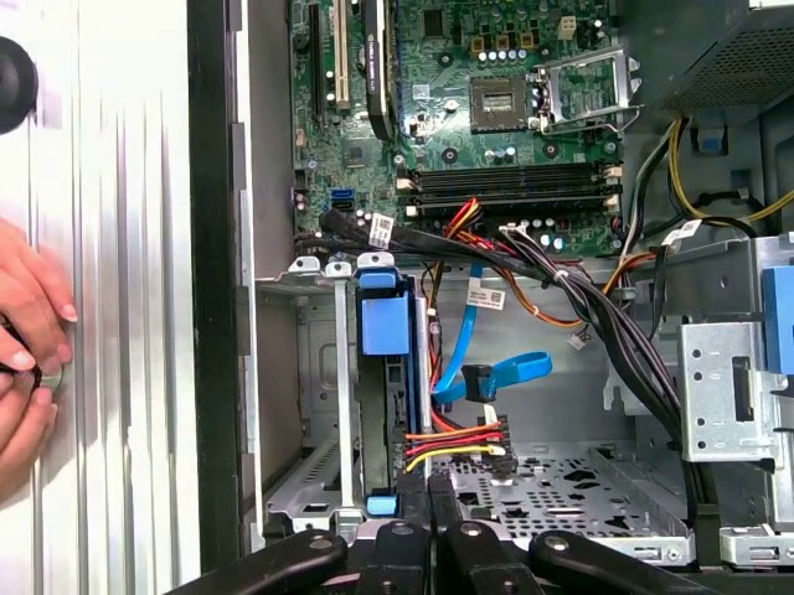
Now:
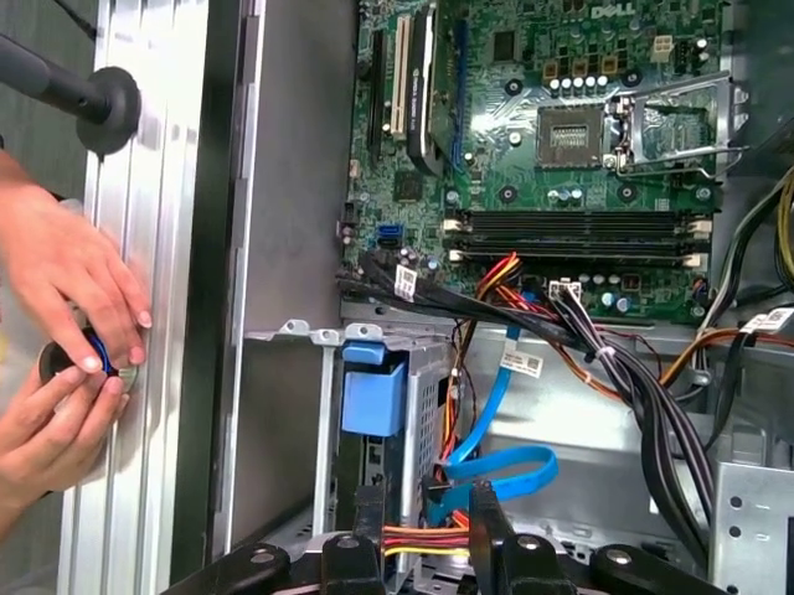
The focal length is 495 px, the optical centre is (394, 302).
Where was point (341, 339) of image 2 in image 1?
[354, 269]
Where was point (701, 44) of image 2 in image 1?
[597, 24]
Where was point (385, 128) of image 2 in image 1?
[329, 97]
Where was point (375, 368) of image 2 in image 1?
[387, 294]
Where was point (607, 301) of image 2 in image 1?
[545, 242]
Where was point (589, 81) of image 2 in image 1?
[511, 54]
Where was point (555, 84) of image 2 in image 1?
[483, 57]
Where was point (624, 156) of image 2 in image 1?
[546, 118]
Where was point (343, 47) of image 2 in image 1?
[279, 22]
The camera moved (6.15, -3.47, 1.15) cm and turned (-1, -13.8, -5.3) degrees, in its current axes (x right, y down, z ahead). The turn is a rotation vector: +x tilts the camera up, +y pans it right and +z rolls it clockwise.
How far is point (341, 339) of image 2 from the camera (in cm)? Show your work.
Match in image 1: (354, 269)
Lens distortion: small
Corrected for the turn = (354, 269) rotated by (1, 13.8, 5.3) degrees = (478, 262)
Shift in x = 478 - 341 = 137 px
Pixels from centre = 478 - 394 = 84 px
Depth = (focal length * move right - pixels from centre * move ahead) / shift = (495 * 6.15 - 84 * 1.15) / 137 = (3044.25 - 96.6) / 137 = 2947.65 / 137 = 21.5 cm
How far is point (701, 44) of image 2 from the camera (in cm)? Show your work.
Match in image 1: (597, 24)
Lens distortion: small
Corrected for the turn = (597, 24) rotated by (1, 13.8, 5.3) degrees = (790, -2)
Shift in x = 790 - 701 = 89 px
Pixels from centre = 790 - 394 = 396 px
Depth = (focal length * move right - pixels from centre * move ahead) / shift = (495 * 6.15 - 396 * 1.15) / 89 = (3044.25 - 455.4) / 89 = 2588.85 / 89 = 29.1 cm
